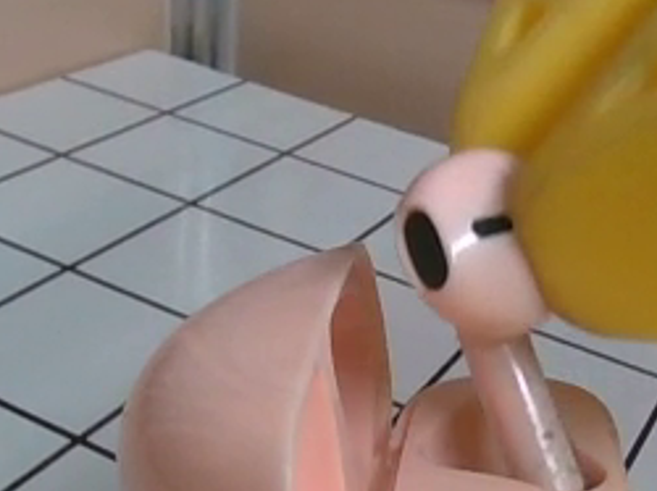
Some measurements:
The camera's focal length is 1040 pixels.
<question>Drawing a vertical line through the earbud at (461,253), how many of the lid and the earbud at (461,253) lie strictly to its right in the picture: one or none? Return JSON.</question>
<answer>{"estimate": "none"}</answer>
<question>Which horizontal direction in the camera image points from the lid toward the earbud at (461,253): right or left? Return JSON.</question>
<answer>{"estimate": "right"}</answer>
<question>Scrolling through this picture from its lower end, which of the lid or the earbud at (461,253) do you come across first? Return JSON.</question>
<answer>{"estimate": "the lid"}</answer>
